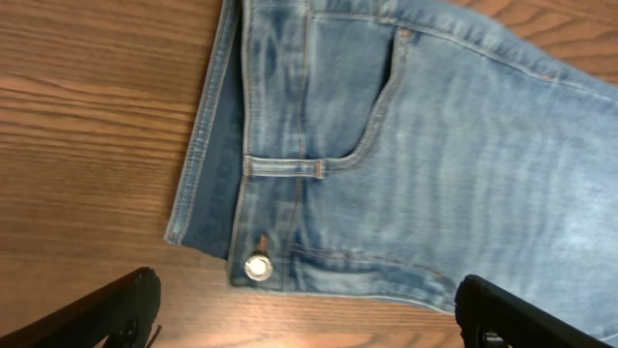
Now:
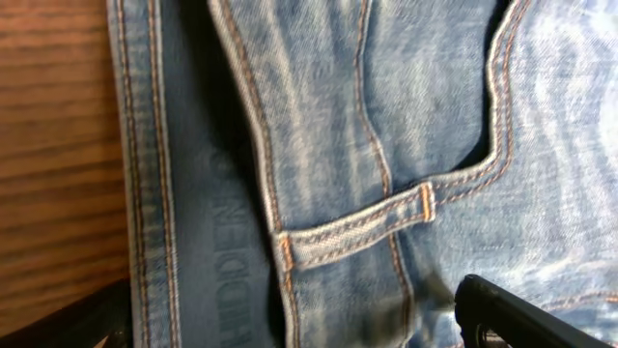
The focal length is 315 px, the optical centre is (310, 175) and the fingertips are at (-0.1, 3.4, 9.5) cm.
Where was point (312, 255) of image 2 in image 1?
[258, 169]
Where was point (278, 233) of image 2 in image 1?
[246, 155]
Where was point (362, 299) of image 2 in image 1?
[275, 199]
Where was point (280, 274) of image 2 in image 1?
[243, 175]
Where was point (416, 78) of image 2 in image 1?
[328, 113]
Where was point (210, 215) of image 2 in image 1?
[222, 143]
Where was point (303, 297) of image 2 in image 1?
[249, 187]
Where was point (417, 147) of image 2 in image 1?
[321, 142]
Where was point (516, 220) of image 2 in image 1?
[365, 193]
